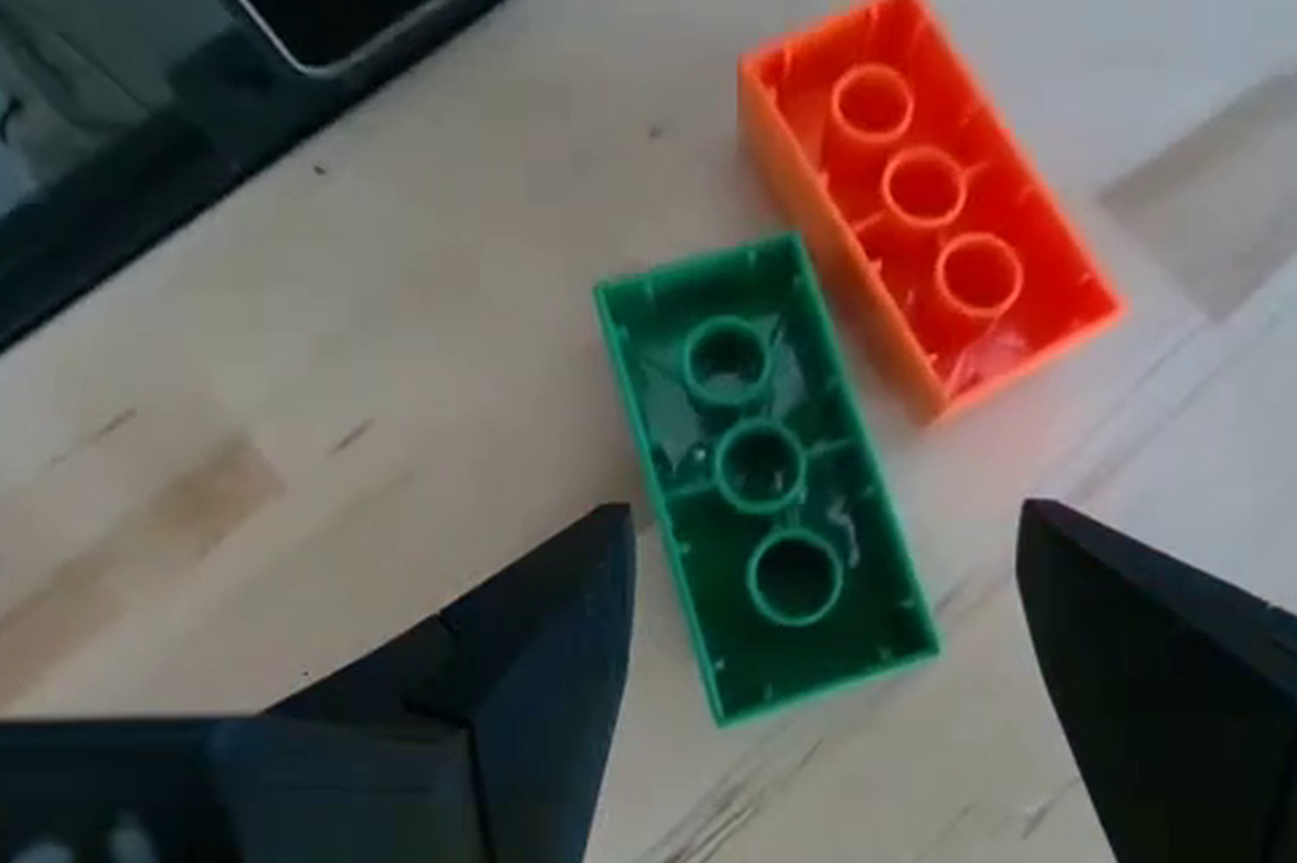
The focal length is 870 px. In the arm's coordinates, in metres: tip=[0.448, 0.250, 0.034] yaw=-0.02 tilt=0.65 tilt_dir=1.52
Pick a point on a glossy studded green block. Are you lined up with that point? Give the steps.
Glossy studded green block: at (805, 609)
Going straight down, the gripper lands at: (821, 549)
Error right in the image: about -0.002 m
Error up in the image: about -0.008 m
Image right, in the arm's axes = (cos(yaw), sin(yaw)) = (cos(-0.02), sin(-0.02)) = (1.000, -0.020)
Image up, in the arm's axes = (-sin(yaw), cos(yaw)) = (0.020, 1.000)
Move = error right * image right + error up * image up = -0.002 * (1.000, -0.020) + (-0.008) * (0.020, 1.000) = (-0.002, -0.008) m
New position = tip + move = (0.448, 0.250) + (-0.002, -0.008) = (0.446, 0.242) m
Distance to move = sqrt((-0.002)^2 + (-0.008)^2) = 0.008 m
Lined up (within 0.02 m)? 0.008 < 0.02, so yes
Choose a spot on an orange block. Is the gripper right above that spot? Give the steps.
Orange block: at (947, 247)
Going straight down, the gripper lands at: (821, 549)
Error right in the image: about 0.019 m
Error up in the image: about 0.044 m
Image right, in the arm's axes = (cos(yaw), sin(yaw)) = (cos(-0.02), sin(-0.02)) = (1.000, -0.020)
Image up, in the arm's axes = (-sin(yaw), cos(yaw)) = (0.020, 1.000)
Move = error right * image right + error up * image up = 0.019 * (1.000, -0.020) + 0.044 * (0.020, 1.000) = (0.020, 0.044) m
New position = tip + move = (0.448, 0.250) + (0.020, 0.044) = (0.468, 0.294) m
Distance to move = sqrt(0.020^2 + 0.044^2) = 0.048 m
Lined up (within 0.02 m)? 0.048 >= 0.02, so no
